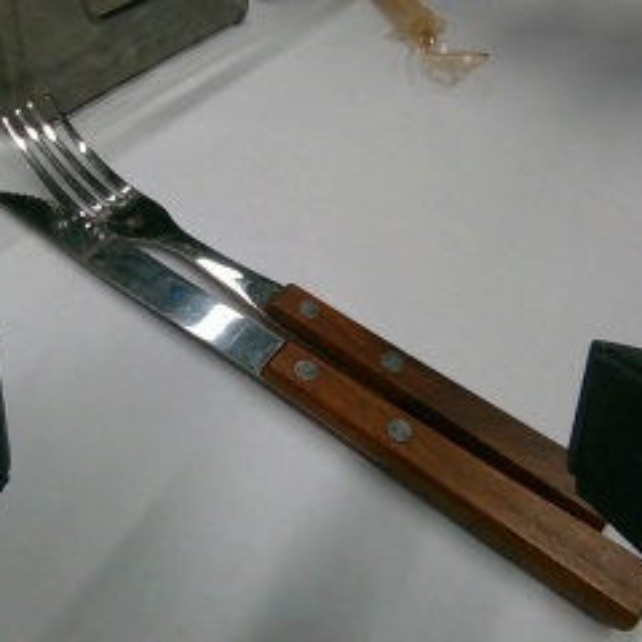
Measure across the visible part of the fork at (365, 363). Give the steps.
True size ≈ 21.7 cm
Edges: (7, 119), (603, 526)
Size in pixels = √((603 - 7)² + (526 - 119)²) = 722 px
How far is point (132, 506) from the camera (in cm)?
13.3
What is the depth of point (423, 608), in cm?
12.7
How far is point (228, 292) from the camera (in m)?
0.178
